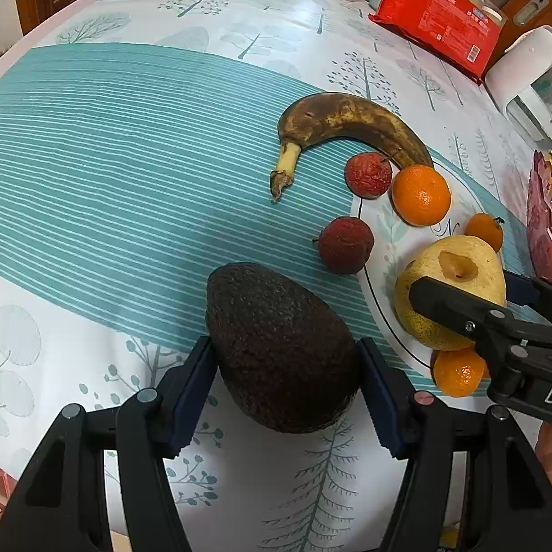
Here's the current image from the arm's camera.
<question>How broad is the dark avocado?</question>
<answer>2.0in</answer>
<question>How far would I have to move to get from the dark avocado at pixel (287, 356) to the yellow pear at pixel (459, 261) in a straight line?</question>
<answer>4.2in</answer>
<question>depth of the dark avocado</question>
<answer>3.6in</answer>
